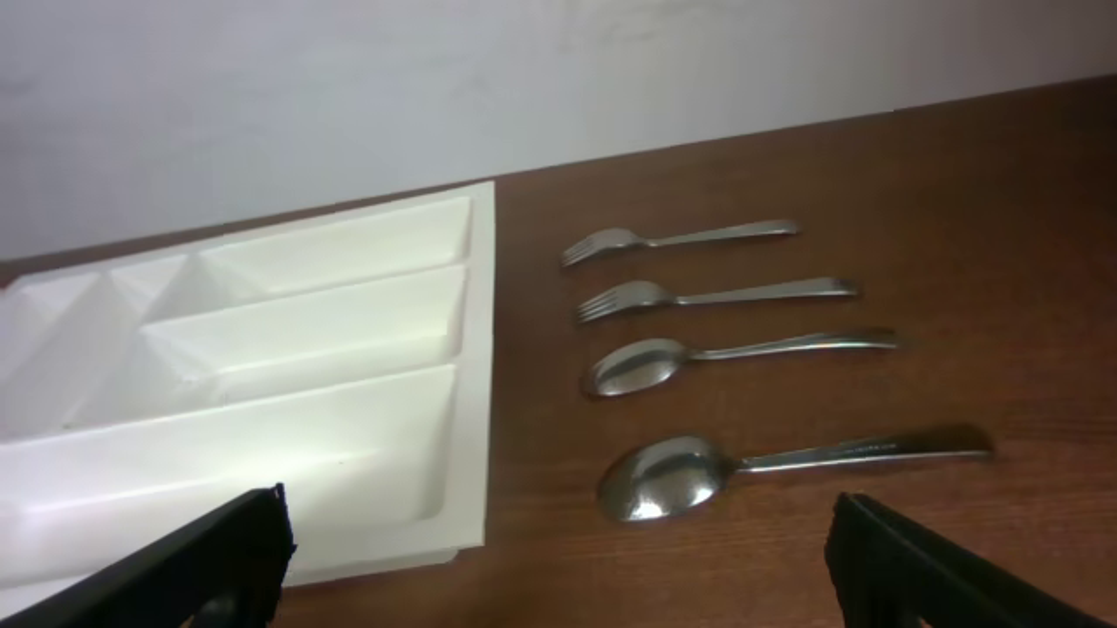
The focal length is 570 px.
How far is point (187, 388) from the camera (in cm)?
42.0
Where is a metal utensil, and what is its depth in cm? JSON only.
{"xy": [637, 367], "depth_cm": 34.2}
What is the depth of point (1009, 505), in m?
0.243
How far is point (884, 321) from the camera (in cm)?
34.3
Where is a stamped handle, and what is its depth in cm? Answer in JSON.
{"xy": [774, 227], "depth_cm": 43.8}
